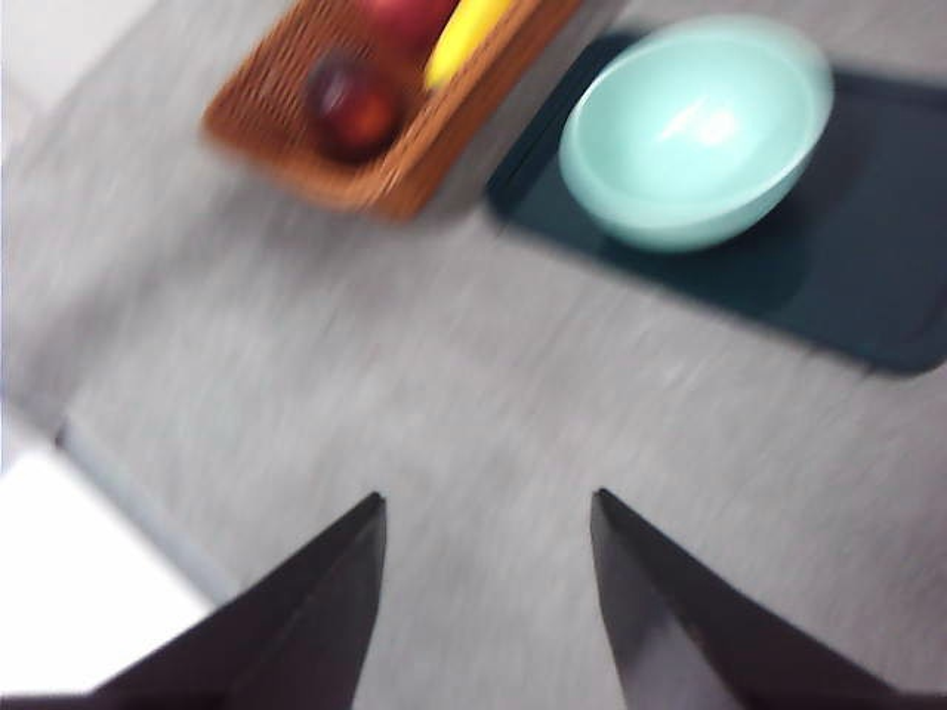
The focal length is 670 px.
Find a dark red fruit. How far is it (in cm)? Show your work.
Location: (352, 104)
Endpoints: (312, 120), (395, 89)
Size in pixels = √((395 - 312)² + (120 - 89)²) = 89 px
True size ≈ 6.0 cm
Depth = focal length · true size / size in pixels = 670 · 6.0 / 89 = 45.2 cm
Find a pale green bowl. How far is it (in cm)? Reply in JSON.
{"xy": [699, 126], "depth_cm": 38.2}
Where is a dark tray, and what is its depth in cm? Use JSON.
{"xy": [844, 266], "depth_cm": 32.5}
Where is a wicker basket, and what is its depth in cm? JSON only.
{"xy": [255, 117], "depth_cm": 49.1}
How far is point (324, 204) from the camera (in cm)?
48.1
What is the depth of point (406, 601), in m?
0.328
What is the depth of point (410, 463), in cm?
36.0
